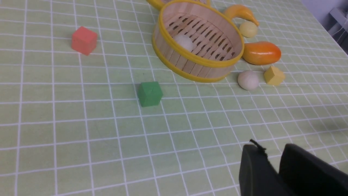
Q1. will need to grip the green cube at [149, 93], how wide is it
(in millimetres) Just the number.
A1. 51

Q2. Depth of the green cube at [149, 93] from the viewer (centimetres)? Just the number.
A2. 47.6

